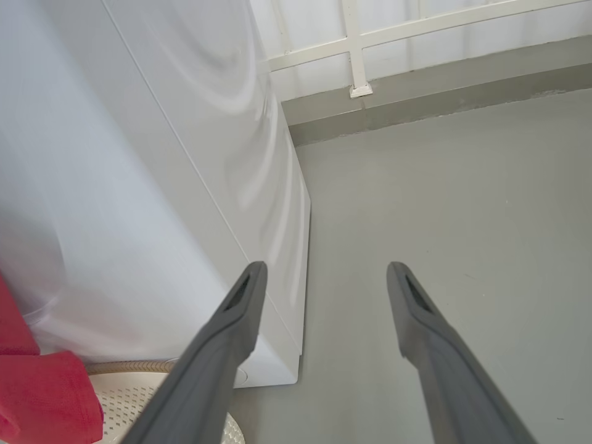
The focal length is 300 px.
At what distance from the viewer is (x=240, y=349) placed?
8.1 centimetres

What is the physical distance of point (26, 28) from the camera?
0.155 m

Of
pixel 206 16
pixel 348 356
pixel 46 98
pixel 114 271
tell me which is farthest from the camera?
pixel 348 356

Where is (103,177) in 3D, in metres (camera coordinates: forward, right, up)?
(0.207, -0.125, 0.029)

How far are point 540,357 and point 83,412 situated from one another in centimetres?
59.2

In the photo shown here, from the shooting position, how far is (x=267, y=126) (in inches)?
20.42

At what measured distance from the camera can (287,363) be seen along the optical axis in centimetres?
38.9

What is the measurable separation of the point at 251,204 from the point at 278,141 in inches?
9.26

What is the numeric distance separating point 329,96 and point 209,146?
3.187 feet

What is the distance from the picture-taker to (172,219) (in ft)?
0.749

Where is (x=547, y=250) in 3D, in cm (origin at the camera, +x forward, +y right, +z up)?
(48.9, 43.8, -4.9)

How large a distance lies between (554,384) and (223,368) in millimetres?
473

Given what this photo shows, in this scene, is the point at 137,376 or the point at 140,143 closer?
the point at 140,143

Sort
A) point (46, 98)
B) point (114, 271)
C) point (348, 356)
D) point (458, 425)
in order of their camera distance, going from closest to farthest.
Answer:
1. point (458, 425)
2. point (46, 98)
3. point (114, 271)
4. point (348, 356)

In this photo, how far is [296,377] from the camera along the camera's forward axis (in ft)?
1.370

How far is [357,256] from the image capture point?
0.612m

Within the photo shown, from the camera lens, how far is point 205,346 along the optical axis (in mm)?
72

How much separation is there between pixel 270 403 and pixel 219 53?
468 mm

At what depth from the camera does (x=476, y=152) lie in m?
0.766

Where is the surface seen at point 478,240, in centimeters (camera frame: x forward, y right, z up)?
(55.0, 34.8, -3.4)

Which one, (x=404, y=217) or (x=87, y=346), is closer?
(x=87, y=346)

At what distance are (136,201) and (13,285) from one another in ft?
0.736

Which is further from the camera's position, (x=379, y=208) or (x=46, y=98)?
(x=379, y=208)
